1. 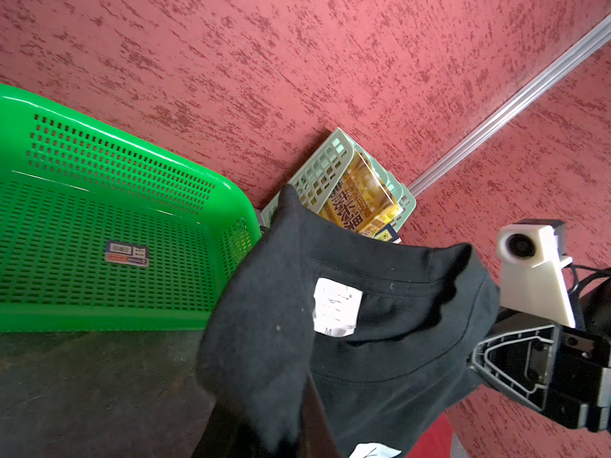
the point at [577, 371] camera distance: 23 cm.
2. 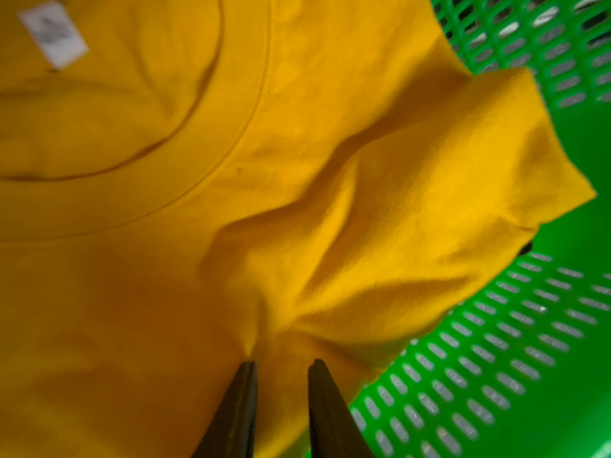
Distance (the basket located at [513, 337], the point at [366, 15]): 14 cm.
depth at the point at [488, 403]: 10 cm.
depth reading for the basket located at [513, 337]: 11 cm.
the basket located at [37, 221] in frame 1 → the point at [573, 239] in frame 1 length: 107 cm.
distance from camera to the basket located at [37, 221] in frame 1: 29 cm.
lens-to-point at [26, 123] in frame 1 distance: 28 cm.
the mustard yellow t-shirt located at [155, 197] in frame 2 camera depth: 10 cm.
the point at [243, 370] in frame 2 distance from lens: 8 cm.
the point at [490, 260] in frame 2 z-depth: 11 cm.
